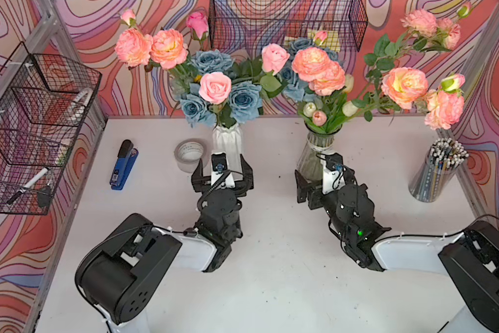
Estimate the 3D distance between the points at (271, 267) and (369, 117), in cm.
43.7
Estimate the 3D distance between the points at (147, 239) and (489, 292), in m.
0.476
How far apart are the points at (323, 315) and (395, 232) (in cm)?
29.3
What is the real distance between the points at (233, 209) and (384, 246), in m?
0.283
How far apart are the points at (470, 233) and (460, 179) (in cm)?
64.4
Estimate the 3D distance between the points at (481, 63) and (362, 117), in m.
0.565
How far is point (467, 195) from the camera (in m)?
1.060
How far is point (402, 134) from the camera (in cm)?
118.6
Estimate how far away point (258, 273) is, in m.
0.890
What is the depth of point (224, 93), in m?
0.644
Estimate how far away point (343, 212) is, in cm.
69.8
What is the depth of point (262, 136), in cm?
119.2
